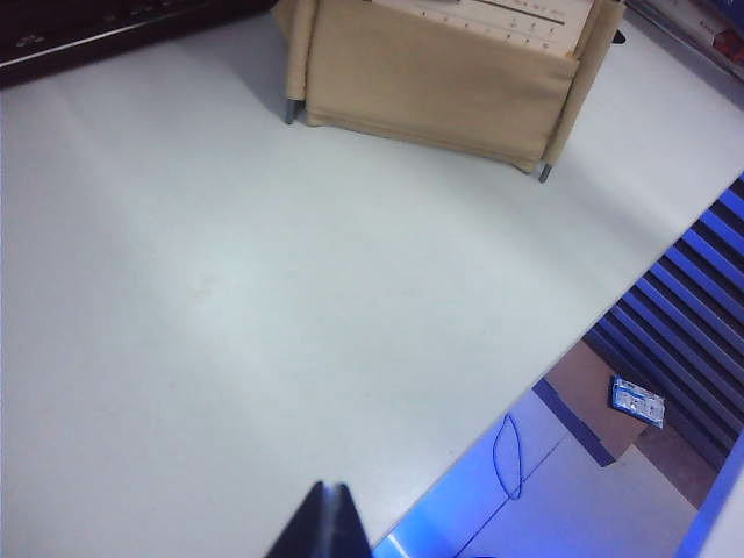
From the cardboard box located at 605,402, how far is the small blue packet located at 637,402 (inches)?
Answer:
They're about 2.9 in apart.
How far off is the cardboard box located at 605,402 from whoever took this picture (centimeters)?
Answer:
It's 125.2 cm away.
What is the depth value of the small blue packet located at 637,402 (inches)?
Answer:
I'd say 49.0 in.
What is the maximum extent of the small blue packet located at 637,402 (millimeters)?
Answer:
136 mm end to end.
